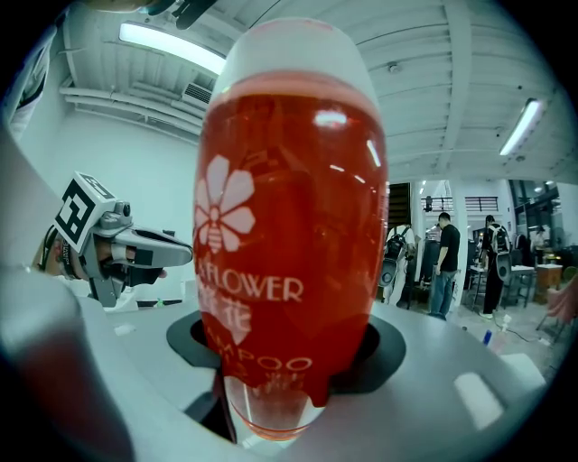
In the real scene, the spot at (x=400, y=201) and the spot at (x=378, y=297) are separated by 2.55 metres, point to point.
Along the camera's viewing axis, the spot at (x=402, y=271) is 1.71 metres out.
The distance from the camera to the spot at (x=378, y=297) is 2.35 metres.
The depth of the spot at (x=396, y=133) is 1.52 metres.
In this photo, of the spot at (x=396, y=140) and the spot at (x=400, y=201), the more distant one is the spot at (x=400, y=201).
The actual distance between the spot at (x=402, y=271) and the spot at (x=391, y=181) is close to 1.99 metres.
